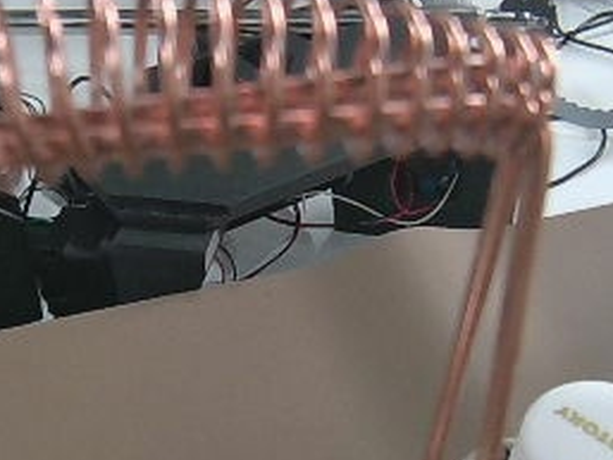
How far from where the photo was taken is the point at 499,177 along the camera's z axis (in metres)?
0.13

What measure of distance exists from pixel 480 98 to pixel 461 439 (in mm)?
384

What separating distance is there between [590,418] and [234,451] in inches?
10.99

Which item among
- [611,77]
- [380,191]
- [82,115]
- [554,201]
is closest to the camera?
[82,115]

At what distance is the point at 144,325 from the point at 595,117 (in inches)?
17.07

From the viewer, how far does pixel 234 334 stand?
0.53m

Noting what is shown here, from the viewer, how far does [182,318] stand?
1.750 feet

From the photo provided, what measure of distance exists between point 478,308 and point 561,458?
0.06m

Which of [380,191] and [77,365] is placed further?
[380,191]

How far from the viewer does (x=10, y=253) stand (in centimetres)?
58.9

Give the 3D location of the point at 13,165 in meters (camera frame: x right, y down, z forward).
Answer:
(-0.029, -0.006, 0.107)

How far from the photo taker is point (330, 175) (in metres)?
0.59

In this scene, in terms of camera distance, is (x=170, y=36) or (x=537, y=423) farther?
(x=537, y=423)

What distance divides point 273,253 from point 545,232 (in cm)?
17.8

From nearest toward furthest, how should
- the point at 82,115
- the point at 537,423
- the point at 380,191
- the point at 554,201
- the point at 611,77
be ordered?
the point at 82,115 < the point at 537,423 < the point at 380,191 < the point at 554,201 < the point at 611,77

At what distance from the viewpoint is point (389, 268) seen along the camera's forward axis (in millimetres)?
560

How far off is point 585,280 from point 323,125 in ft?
1.54

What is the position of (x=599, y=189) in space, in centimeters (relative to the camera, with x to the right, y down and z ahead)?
(19.7, -2.6, 78.8)

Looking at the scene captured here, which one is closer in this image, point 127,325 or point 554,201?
point 127,325

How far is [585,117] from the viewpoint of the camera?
2.739ft

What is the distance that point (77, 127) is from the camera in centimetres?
10.7

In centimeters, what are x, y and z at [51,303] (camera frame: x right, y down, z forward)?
(-14.3, 4.1, 61.3)

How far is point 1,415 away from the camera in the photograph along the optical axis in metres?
0.48
